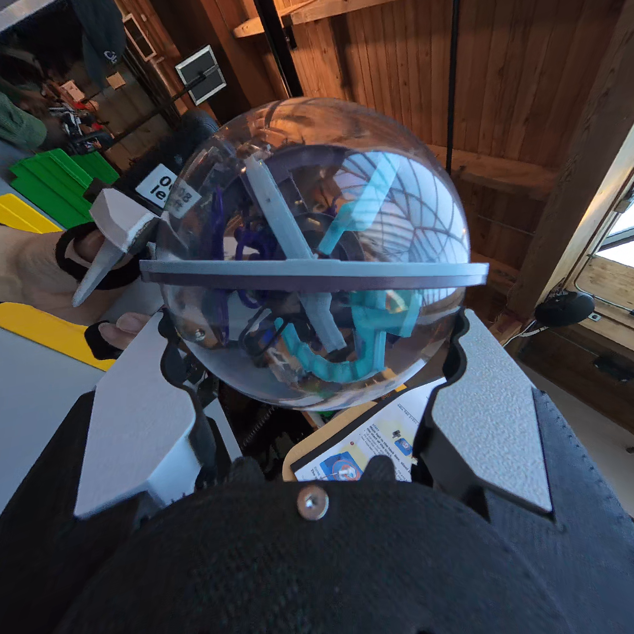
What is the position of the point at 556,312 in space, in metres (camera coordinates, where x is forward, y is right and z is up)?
(2.347, 2.116, 0.036)

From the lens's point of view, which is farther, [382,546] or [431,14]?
[431,14]

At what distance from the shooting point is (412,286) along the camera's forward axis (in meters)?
0.084

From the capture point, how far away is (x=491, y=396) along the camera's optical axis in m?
0.076

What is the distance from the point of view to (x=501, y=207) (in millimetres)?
2673

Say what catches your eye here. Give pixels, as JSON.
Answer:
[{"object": "maze ball", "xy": [308, 257]}, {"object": "clipboard", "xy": [360, 456]}]

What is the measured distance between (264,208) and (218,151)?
0.121 feet

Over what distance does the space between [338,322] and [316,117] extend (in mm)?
79

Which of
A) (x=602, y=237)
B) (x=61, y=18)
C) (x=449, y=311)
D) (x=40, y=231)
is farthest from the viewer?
(x=602, y=237)

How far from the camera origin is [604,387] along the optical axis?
315.6 centimetres

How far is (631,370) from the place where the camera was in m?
2.707

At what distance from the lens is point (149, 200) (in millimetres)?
213

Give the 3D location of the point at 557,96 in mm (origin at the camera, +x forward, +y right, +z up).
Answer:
(1819, 1647, 1507)

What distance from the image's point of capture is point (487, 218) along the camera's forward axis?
2.881m

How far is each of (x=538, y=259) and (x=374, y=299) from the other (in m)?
2.699

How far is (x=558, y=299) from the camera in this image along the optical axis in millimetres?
2382

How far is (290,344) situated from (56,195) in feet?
2.595

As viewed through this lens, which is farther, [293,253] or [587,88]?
[587,88]
